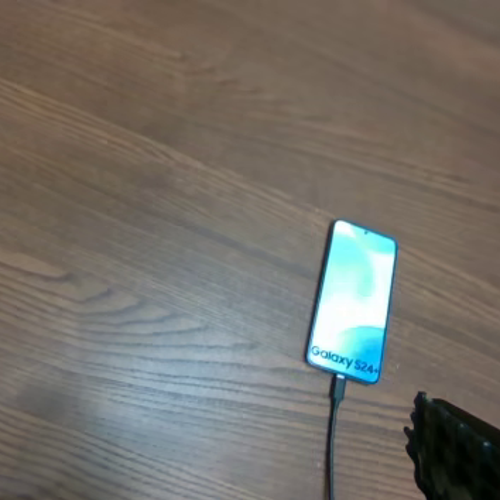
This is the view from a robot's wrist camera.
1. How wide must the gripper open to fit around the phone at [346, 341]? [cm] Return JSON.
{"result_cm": 7.6}
